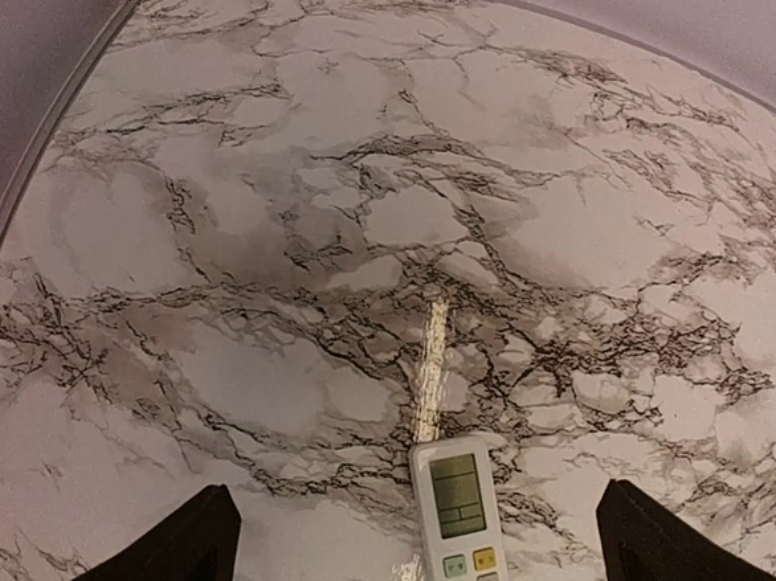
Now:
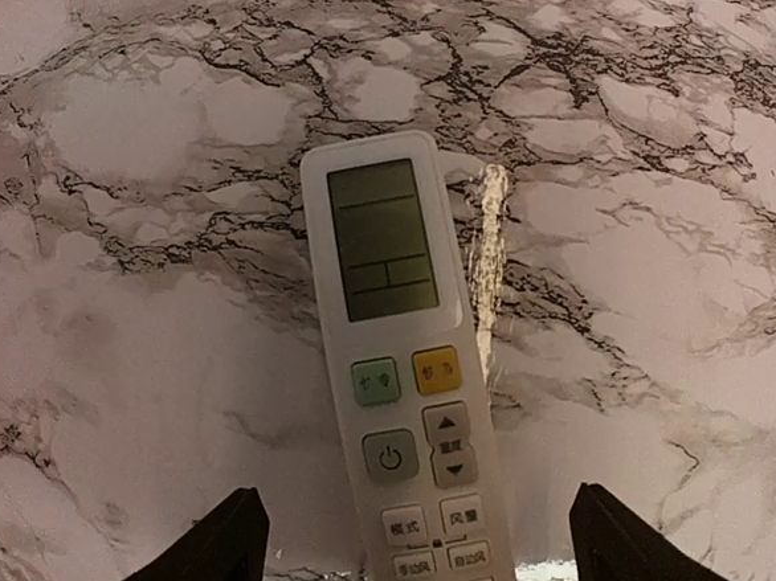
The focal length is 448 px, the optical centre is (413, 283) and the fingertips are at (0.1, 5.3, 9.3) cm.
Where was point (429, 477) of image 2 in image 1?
out of view
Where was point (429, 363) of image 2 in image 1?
[482, 557]
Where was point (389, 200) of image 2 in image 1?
[462, 474]
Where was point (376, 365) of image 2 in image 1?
[456, 559]
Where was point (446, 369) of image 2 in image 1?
[490, 559]
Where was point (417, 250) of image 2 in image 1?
[475, 500]
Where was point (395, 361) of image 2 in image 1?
[464, 556]
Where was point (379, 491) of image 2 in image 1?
out of view
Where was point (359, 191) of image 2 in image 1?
[446, 470]
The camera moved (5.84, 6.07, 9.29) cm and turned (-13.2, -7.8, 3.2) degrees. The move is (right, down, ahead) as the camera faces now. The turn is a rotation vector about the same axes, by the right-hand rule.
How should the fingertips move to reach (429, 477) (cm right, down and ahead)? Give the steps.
Match in image 1: out of view, so can't triangulate
Depth by eye ≈ 9.8 cm
Right of the camera ≈ 0.4 cm
Down from the camera ≈ 4.5 cm
Offset = (right, down, depth) − fingertips = (0.4, 4.5, 9.8) − (0.1, 5.3, 9.3) = (0.3, -0.8, 0.5) cm
Between the fingers? maybe
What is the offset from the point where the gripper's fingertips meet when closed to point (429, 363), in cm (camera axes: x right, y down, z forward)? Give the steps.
Match in image 1: (482, 557)
Lens distortion: too large to triangulate
Depth by eye ≈ 10.0 cm
Right of the camera = (x − centre x) × depth ÷ focal length = (429 − 413) × 10.0 ÷ 448 = 0.4 cm
Down from the camera = (y − centre y) × depth ÷ focal length = (363 − 283) × 10.0 ÷ 448 = 1.8 cm
Offset = (right, down, depth) − fingertips = (0.4, 1.8, 10.0) − (0.1, 5.3, 9.3) = (0.3, -3.5, 0.7) cm
Between the fingers? no
